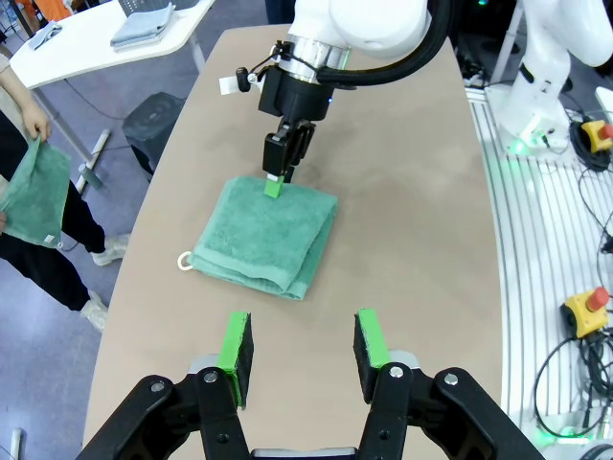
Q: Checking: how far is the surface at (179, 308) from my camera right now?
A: The surface at (179, 308) sits about 0.480 metres away.
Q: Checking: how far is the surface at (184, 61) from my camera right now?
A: The surface at (184, 61) sits about 2.192 metres away.
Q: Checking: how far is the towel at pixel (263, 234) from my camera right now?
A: The towel at pixel (263, 234) sits about 0.507 metres away.
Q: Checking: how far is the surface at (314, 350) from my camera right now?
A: The surface at (314, 350) sits about 0.437 metres away.
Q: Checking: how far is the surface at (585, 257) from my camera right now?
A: The surface at (585, 257) sits about 0.583 metres away.
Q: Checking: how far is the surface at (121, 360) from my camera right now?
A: The surface at (121, 360) sits about 0.450 metres away.
